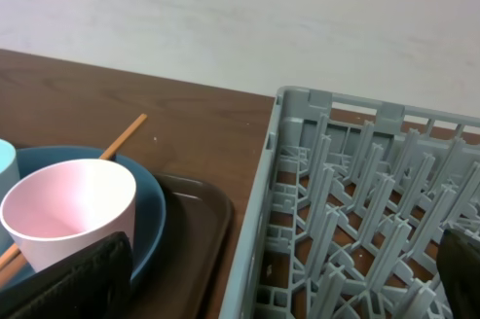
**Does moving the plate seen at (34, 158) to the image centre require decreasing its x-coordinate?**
No

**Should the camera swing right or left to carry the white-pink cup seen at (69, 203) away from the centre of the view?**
Right

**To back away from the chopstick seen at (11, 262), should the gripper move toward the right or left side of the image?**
Right

